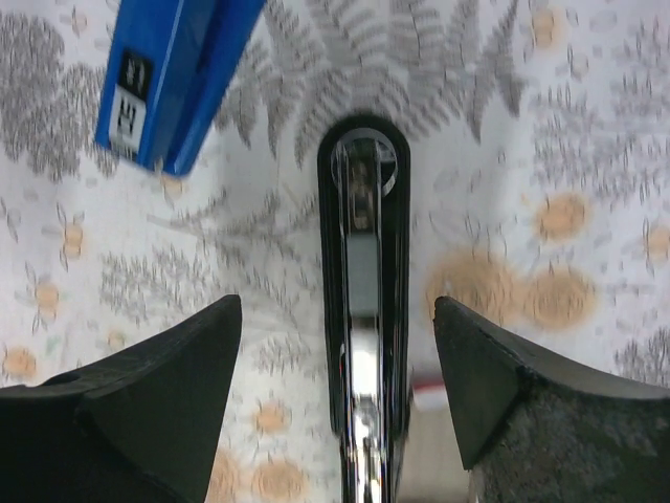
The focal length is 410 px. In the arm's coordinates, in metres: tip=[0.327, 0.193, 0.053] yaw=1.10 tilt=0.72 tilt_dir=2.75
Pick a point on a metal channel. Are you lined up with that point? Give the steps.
Metal channel: pixel (364, 262)
Spot straight below the gripper: (340, 294)
Error right in the picture ≈ 0.010 m
Error up in the picture ≈ 0.014 m
Picture right, in the arm's axes = (cos(yaw), sin(yaw)) = (cos(1.10), sin(1.10)) = (0.454, 0.891)
Picture up, in the arm's axes = (-sin(yaw), cos(yaw)) = (-0.891, 0.454)
Move = error right × picture right + error up × picture up = 0.010 × (0.454, 0.891) + 0.014 × (-0.891, 0.454) = (-0.008, 0.015) m
Target = tip + move = (0.327, 0.193) + (-0.008, 0.015) = (0.319, 0.208) m
Length of the move = √((-0.008)² + 0.015²) = 0.017 m
Lined up (within 0.02 m)? 0.017 < 0.02, so yes
